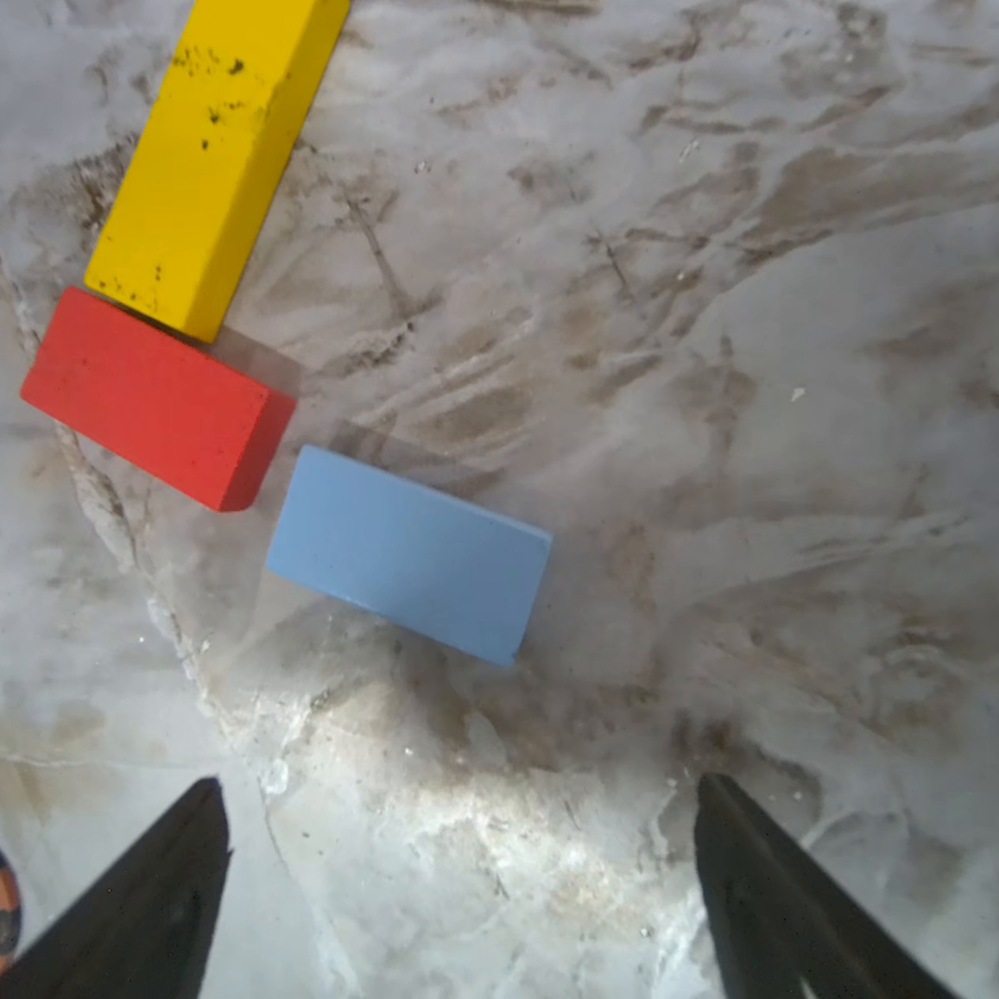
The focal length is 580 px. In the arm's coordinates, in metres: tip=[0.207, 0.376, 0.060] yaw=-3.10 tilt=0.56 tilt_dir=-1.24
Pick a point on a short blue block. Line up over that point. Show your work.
Short blue block: at (382, 543)
Spot straight below the gripper: (500, 720)
Offset right in the image: about -0.024 m
Offset up in the image: about 0.039 m
Image right, in the arm's axes = (cos(yaw), sin(yaw)) = (cos(-3.10), sin(-3.10)) = (-0.999, -0.042)
Image up, in the arm's axes = (-sin(yaw), cos(yaw)) = (0.042, -0.999)
Move = offset right * image right + offset up * image up = -0.024 * (-0.999, -0.042) + 0.039 * (0.042, -0.999) = (0.026, -0.038) m
Goal = tip + move = (0.207, 0.376) + (0.026, -0.038) = (0.233, 0.338) m
Distance to move = sqrt(0.026^2 + (-0.038)^2) = 0.046 m
Already lined up (within 0.02 m)? 0.046 >= 0.02, so no
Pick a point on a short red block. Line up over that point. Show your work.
Short red block: at (186, 418)
Spot straight below the gripper: (500, 720)
Offset right in the image: about -0.072 m
Offset up in the image: about 0.065 m
Image right, in the arm's axes = (cos(yaw), sin(yaw)) = (cos(-3.10), sin(-3.10)) = (-0.999, -0.042)
Image up, in the arm's axes = (-sin(yaw), cos(yaw)) = (0.042, -0.999)
Move = offset right * image right + offset up * image up = -0.072 * (-0.999, -0.042) + 0.065 * (0.042, -0.999) = (0.075, -0.062) m
Goal = tip + move = (0.207, 0.376) + (0.075, -0.062) = (0.282, 0.314) m
Distance to move = sqrt(0.075^2 + (-0.062)^2) = 0.097 m
Already lined up (within 0.02 m)? 0.097 >= 0.02, so no
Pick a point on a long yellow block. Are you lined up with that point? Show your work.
Long yellow block: at (261, 36)
Spot straight below the gripper: (500, 720)
Offset right in the image: about -0.056 m
Offset up in the image: about 0.149 m
Image right, in the arm's axes = (cos(yaw), sin(yaw)) = (cos(-3.10), sin(-3.10)) = (-0.999, -0.042)
Image up, in the arm's axes = (-sin(yaw), cos(yaw)) = (0.042, -0.999)
Move = offset right * image right + offset up * image up = -0.056 * (-0.999, -0.042) + 0.149 * (0.042, -0.999) = (0.062, -0.146) m
Goal = tip + move = (0.207, 0.376) + (0.062, -0.146) = (0.269, 0.230) m
Distance to move = sqrt(0.062^2 + (-0.146)^2) = 0.159 m
Lined up (within 0.02 m)? 0.159 >= 0.02, so no
